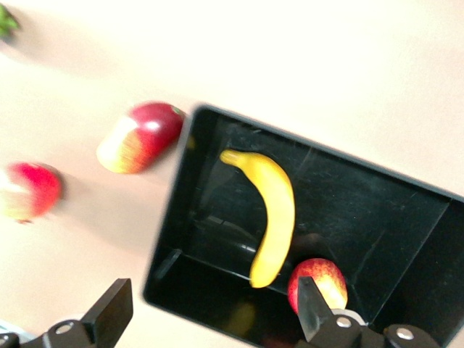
(1) Can you estimate how wide the red-and-yellow mango actually is? Give it in m. A rough figure will do.
Solution: 0.06 m
(2) What is the distance between the camera and the black box? Give it in m. A rough figure will do.
Solution: 0.36 m
(3) Say how far the red pomegranate at pixel (x=30, y=189) is from the red-and-yellow mango at pixel (x=138, y=135). Give it in m. A rough figure will do.
Solution: 0.18 m
